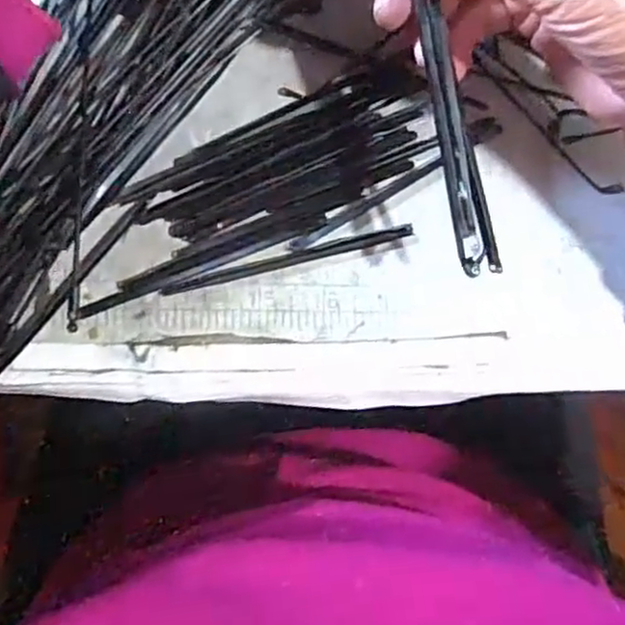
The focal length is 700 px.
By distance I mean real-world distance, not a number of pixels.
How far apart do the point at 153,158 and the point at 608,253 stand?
0.622 ft

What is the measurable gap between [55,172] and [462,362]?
0.571ft

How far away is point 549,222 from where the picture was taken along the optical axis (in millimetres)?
289

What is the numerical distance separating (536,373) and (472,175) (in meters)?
0.094

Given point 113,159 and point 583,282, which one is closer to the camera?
point 113,159

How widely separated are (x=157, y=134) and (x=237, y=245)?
0.174ft

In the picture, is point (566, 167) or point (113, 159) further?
point (566, 167)

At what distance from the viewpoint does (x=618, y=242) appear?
29.4cm

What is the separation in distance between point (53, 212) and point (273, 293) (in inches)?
3.50

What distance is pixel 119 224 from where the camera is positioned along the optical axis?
0.264 metres

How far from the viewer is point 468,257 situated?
0.243m

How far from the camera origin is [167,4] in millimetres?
261

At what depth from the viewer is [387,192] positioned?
27.8 centimetres

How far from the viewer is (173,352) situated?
26.1cm

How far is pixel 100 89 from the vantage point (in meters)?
0.257

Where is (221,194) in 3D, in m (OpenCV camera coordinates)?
(-0.036, -0.047, 0.270)

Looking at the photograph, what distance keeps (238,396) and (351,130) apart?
11.4 cm

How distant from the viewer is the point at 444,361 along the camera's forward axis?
281 mm

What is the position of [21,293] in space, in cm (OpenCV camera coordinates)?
(-10.8, -0.7, 25.9)

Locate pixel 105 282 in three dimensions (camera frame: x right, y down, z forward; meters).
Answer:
(-0.079, -0.012, 0.265)

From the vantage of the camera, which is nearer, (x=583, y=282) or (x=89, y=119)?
(x=89, y=119)
